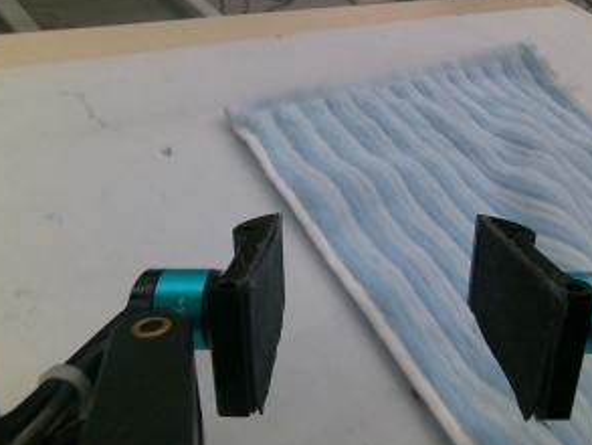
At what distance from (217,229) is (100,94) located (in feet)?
0.369

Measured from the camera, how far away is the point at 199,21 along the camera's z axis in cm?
31.6

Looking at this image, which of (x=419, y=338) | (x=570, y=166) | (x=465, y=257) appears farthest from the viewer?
(x=570, y=166)

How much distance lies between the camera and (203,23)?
32.0 cm

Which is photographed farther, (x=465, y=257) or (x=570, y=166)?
(x=570, y=166)

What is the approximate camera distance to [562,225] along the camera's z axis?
0.224 m

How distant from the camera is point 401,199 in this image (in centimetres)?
21.9

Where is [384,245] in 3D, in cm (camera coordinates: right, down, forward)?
(4.0, 1.1, 19.5)

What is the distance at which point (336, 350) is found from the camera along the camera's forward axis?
6.20 inches

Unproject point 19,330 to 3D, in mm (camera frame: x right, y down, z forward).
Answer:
(-89, 35, 149)

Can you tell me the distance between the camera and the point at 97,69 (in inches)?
10.07

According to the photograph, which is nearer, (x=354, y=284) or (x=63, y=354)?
(x=63, y=354)

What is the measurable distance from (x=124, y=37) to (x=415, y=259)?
0.229m

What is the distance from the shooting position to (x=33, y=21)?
1507mm

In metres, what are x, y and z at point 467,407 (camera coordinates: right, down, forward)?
(0.061, 0.065, 0.149)

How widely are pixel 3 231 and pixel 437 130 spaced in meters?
0.227

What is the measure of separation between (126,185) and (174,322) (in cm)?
14.5

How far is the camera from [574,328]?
2.62 inches

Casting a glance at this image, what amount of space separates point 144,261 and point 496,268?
0.429 ft

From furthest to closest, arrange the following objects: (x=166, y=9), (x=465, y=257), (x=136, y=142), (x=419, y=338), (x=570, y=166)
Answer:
(x=166, y=9) > (x=570, y=166) > (x=136, y=142) > (x=465, y=257) > (x=419, y=338)

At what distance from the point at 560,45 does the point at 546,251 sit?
0.983 ft

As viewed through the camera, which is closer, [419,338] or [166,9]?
[419,338]

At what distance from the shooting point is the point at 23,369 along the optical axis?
14.1cm
